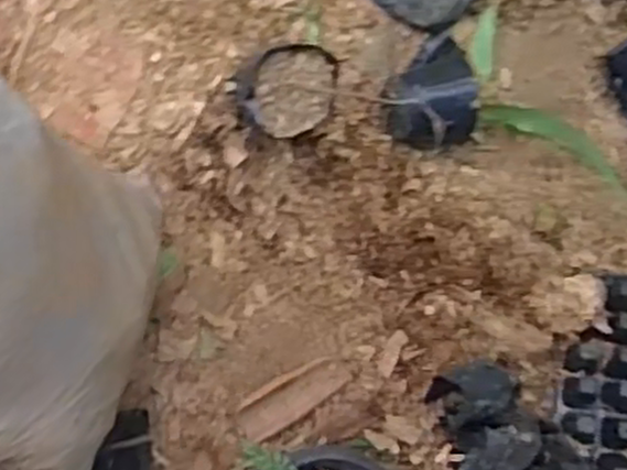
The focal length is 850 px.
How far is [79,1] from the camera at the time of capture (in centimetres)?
121.6

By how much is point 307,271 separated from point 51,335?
20.15 inches

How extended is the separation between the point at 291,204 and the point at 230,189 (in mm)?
104

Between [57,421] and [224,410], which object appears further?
[224,410]

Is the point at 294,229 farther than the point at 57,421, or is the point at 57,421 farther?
the point at 294,229

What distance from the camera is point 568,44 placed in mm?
1472

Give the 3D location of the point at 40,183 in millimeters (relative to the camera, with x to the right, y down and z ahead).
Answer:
(-272, -53, 817)

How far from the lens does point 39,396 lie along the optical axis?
0.882m

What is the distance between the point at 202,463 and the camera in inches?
47.37

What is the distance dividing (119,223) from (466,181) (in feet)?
1.905

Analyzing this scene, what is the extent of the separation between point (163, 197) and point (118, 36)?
0.240 meters

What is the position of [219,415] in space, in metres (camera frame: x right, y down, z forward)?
(-0.138, 0.262, 1.212)

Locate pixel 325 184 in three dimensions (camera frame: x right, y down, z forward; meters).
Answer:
(0.009, -0.073, 1.308)

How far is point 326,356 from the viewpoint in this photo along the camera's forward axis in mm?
1271

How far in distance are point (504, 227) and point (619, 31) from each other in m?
0.371

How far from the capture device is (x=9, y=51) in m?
1.169

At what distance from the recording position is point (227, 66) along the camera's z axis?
1.252m

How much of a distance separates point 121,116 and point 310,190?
30.0 centimetres

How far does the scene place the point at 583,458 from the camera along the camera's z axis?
125.6 centimetres

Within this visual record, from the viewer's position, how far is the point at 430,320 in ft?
4.235
